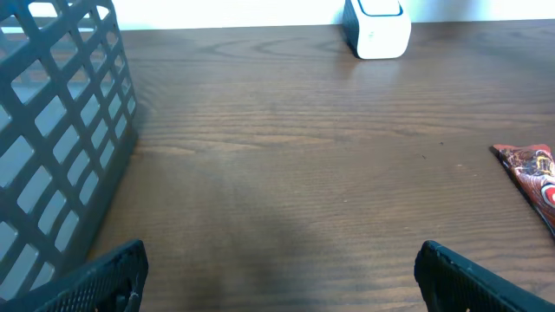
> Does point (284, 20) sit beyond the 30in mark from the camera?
No.
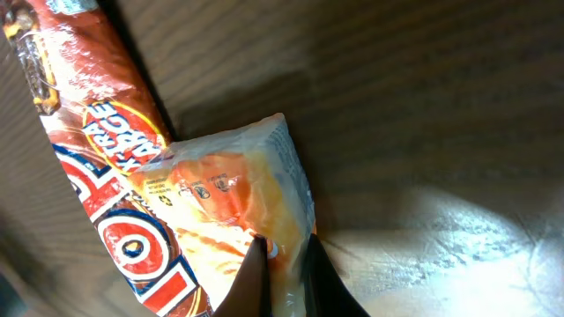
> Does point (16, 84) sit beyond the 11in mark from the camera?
No.
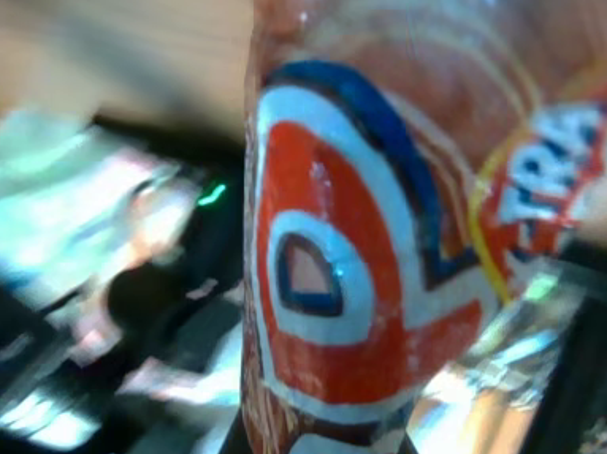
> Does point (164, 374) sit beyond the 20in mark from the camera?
No.
